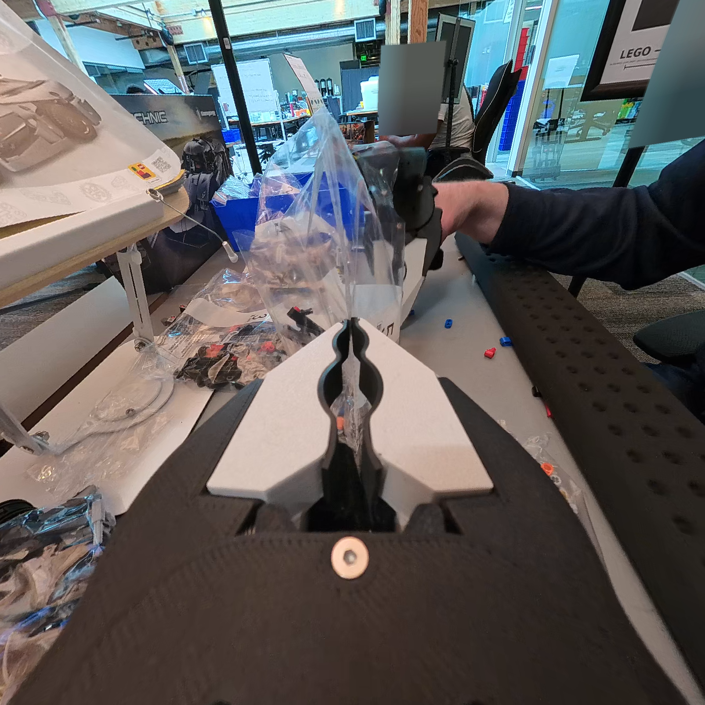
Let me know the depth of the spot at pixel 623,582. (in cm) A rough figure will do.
17 cm
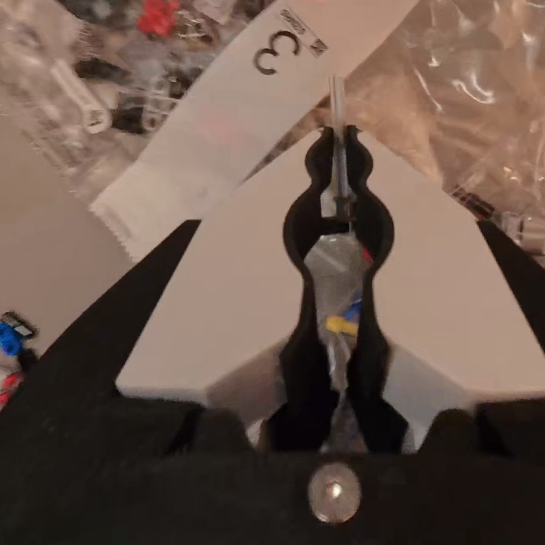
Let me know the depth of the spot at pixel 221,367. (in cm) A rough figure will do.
7 cm
